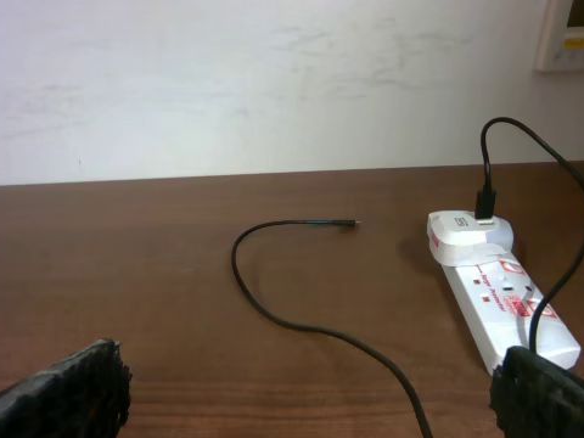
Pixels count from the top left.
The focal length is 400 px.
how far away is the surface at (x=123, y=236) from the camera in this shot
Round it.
Looks like 49 centimetres.
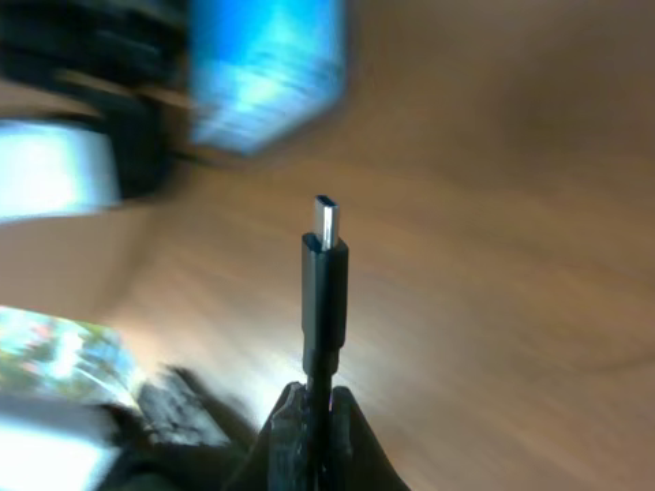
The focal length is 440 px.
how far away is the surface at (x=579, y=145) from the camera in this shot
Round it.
Looks like 33 centimetres.
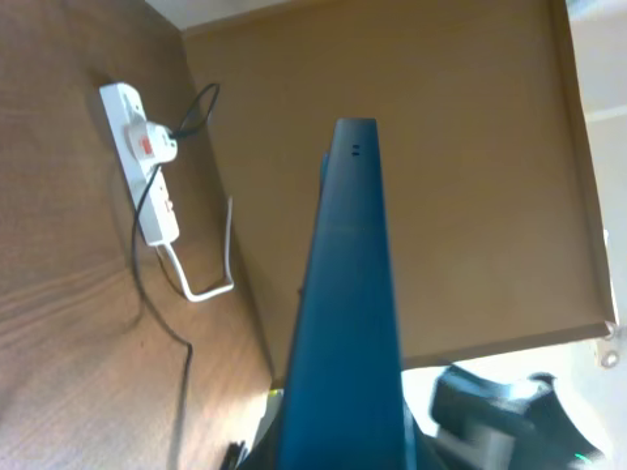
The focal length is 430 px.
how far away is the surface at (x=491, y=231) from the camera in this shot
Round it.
Looks like 88 centimetres.
